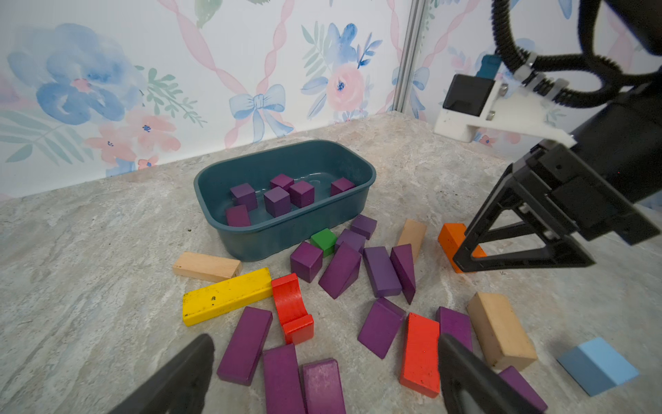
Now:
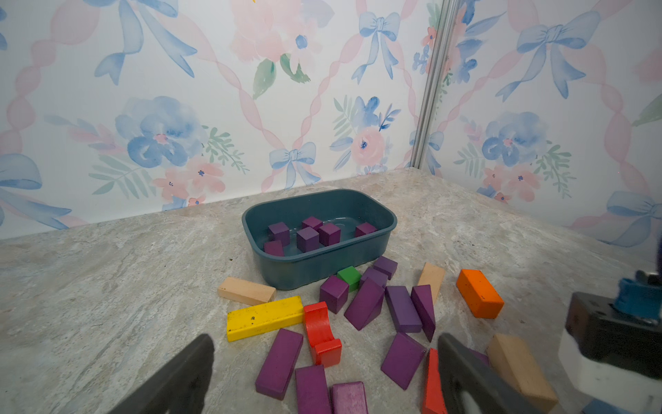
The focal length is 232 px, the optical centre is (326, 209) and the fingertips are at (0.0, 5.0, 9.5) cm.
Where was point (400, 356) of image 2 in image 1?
[378, 325]
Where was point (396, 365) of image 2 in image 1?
[374, 335]
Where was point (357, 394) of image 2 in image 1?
[330, 374]
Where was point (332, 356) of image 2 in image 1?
[303, 333]
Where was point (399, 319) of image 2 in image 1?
[378, 283]
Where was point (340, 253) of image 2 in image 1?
[312, 215]
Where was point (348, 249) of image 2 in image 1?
[321, 211]
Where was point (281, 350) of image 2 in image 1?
[246, 331]
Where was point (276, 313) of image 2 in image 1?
[240, 290]
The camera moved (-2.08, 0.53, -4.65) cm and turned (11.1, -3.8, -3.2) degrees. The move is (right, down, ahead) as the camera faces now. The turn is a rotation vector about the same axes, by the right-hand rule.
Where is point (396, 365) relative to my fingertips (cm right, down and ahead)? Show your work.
Match in image 1: (374, 335)
Lens distortion: small
With the camera's turn undone = (374, 335) rotated by (-11.1, 3.8, 3.2) degrees = (389, 407)
Disparity in y = 407 - 365 = 42 px
Pixels from centre = 407 - 209 = 198 px
Depth = (focal length * move down - pixels from centre * move ahead) / disparity = (232 * 0.53 - 198 * (-4.65)) / 42 = (122.96 - (-920.7)) / 42 = 1043.66 / 42 = 24.8 cm
Right of the camera ~ 7.5 cm
Down from the camera ~ 15.6 cm
Offset = (right, down, depth) - fingertips = (7.5, 15.6, 24.8) - (0.0, 5.0, 9.5) = (7.5, 10.6, 15.3) cm
Between the fingers? no
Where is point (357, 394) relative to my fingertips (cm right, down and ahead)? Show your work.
Match in image 1: (330, 374)
Lens distortion: small
With the camera's turn undone = (330, 374) rotated by (-11.1, 3.8, 3.2) degrees = (335, 455)
Disparity in y = 455 - 394 = 61 px
Pixels from centre = 455 - 209 = 246 px
Depth = (focal length * move down - pixels from centre * move ahead) / disparity = (232 * 0.53 - 246 * (-4.65)) / 61 = (122.96 - (-1143.9)) / 61 = 1266.86 / 61 = 20.8 cm
Right of the camera ~ 2.8 cm
Down from the camera ~ 15.5 cm
Offset = (right, down, depth) - fingertips = (2.8, 15.5, 20.8) - (0.0, 5.0, 9.5) = (2.8, 10.5, 11.3) cm
Between the fingers? no
